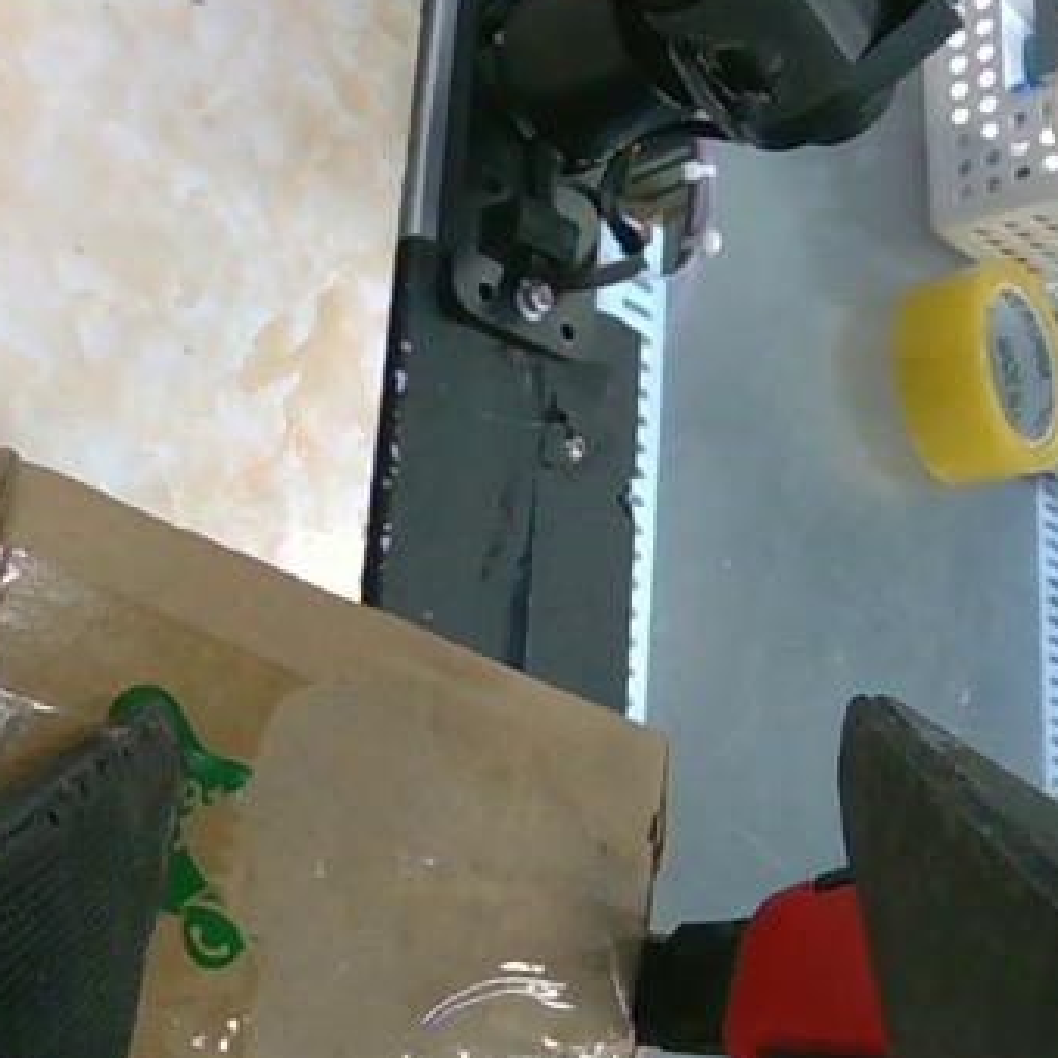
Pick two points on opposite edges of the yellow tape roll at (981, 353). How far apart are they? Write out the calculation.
Actual span ≈ 10.2 cm
Edges: (965, 271), (996, 477)
Span in the image = sqrt((996 - 965)^2 + (477 - 271)^2) = 208 px
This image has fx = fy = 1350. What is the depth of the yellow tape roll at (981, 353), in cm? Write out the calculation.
Depth = focal length * actual span / span in the image = 1350 * 10.2 / 208 = 66.2 cm
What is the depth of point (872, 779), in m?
0.135
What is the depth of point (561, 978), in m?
0.197
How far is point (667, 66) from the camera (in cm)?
41.9
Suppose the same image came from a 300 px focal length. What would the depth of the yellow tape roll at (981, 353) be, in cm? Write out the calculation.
Depth = focal length * actual span / span in the image = 300 * 10.2 / 208 = 14.7 cm
